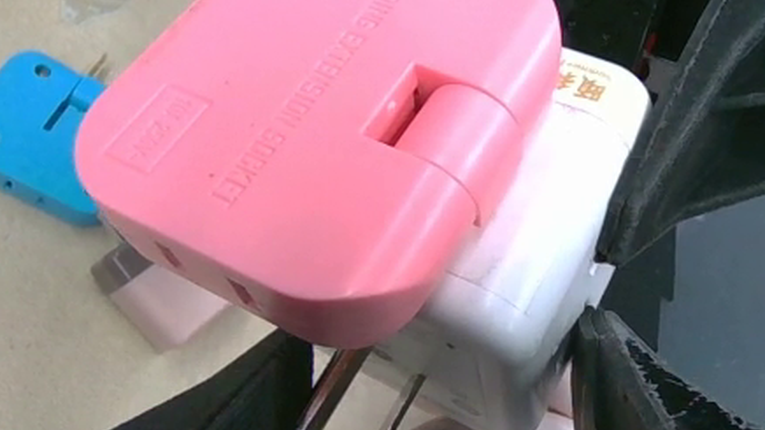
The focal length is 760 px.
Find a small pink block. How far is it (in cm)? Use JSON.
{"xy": [151, 293], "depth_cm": 29.8}
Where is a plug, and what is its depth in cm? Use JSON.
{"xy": [318, 107], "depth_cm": 9.4}
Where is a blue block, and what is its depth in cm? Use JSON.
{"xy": [28, 136], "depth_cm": 28.8}
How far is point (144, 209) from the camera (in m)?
0.085
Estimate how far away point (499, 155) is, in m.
0.098
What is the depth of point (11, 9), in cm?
31.6
